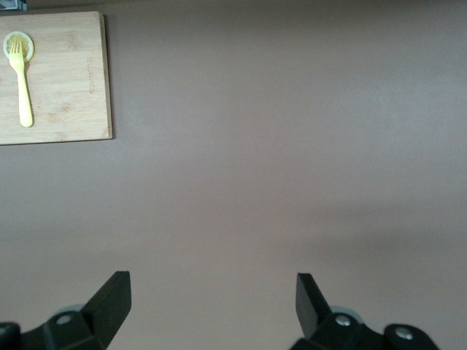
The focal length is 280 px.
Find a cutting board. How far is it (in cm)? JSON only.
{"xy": [67, 76], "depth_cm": 54.2}
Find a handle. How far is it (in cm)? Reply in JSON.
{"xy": [25, 105], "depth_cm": 54.1}
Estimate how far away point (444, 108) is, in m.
0.530
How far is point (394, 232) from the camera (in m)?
0.550
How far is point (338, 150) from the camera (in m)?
0.544
